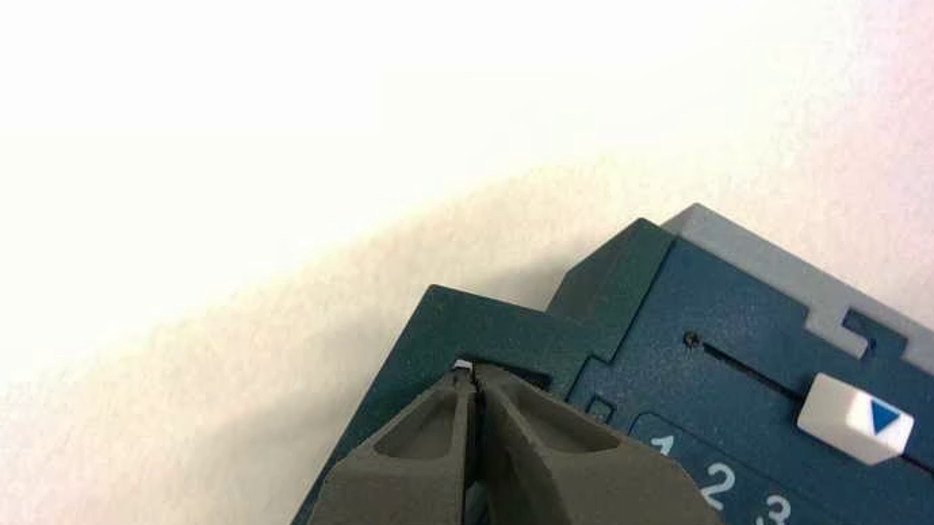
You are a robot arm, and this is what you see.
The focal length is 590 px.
What's the white slider seen at (853, 418)'s width?
Answer:
0.014 metres
How far into the scene is the white slider seen at (853, 418), counting from the camera?
[A] 0.525 metres
[B] 0.126 metres
[C] 0.062 metres
[D] 0.257 metres
Answer:
[B] 0.126 metres
